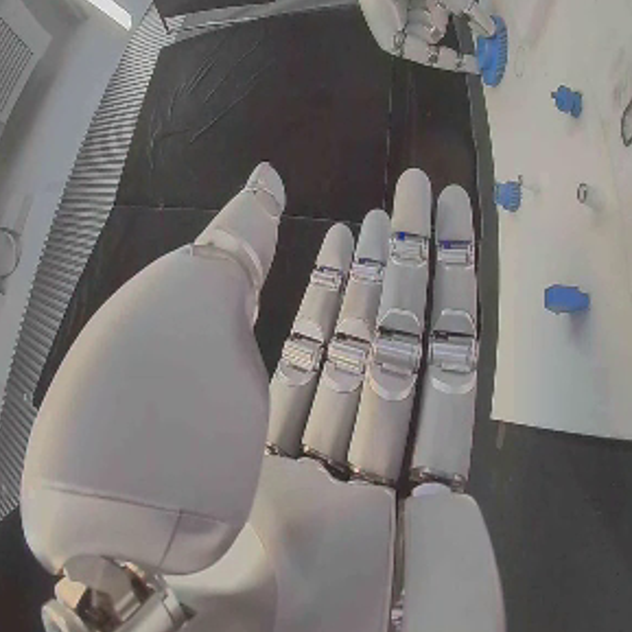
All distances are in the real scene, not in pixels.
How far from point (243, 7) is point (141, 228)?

That's roughly 94.0 cm.

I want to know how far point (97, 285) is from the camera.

That's 90.6 cm.

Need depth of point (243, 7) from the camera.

Its depth is about 103.0 cm.

